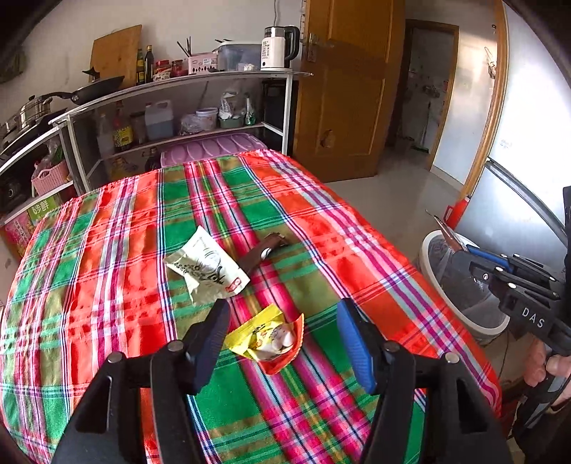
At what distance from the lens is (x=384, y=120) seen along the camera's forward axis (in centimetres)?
127.7

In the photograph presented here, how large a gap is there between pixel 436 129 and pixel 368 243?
3.71m

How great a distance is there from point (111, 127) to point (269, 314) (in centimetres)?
121.8

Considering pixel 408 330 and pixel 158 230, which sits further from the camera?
pixel 158 230

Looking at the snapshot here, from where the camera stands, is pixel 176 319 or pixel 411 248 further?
pixel 411 248

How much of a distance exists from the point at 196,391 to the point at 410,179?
7.200ft

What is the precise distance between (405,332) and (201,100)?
1.39m

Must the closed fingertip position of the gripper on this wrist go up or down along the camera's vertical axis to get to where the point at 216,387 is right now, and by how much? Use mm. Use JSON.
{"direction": "down", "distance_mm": 68}

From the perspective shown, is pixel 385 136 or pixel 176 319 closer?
pixel 176 319

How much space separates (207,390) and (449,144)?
2728 mm

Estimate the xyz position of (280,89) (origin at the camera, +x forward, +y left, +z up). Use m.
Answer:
(1.103, 0.012, 0.956)

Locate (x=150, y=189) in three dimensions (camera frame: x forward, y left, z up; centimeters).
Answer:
(30.8, 21.9, 9.3)

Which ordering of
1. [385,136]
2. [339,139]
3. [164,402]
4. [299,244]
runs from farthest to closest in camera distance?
[385,136]
[339,139]
[299,244]
[164,402]

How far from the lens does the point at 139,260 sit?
209 millimetres

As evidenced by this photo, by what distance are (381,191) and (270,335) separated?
5.257 feet

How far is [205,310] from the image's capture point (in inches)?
6.95

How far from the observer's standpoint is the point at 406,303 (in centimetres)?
19.2

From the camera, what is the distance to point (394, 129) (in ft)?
7.85

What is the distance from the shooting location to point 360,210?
4.131ft

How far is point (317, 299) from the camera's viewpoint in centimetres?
19.5

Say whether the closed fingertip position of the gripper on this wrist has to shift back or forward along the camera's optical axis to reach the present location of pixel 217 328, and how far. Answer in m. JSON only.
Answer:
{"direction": "back", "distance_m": 0.041}

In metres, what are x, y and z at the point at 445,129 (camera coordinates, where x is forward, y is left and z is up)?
(1.646, -1.781, 1.274)

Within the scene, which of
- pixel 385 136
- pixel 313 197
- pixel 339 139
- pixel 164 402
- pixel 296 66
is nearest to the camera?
pixel 164 402

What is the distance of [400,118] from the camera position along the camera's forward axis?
7.658 ft

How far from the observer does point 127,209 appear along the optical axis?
0.894ft

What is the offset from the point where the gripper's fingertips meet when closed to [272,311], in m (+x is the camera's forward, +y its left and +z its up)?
(0.009, 0.006, -0.008)

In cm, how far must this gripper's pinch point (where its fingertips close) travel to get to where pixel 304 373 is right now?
6.4
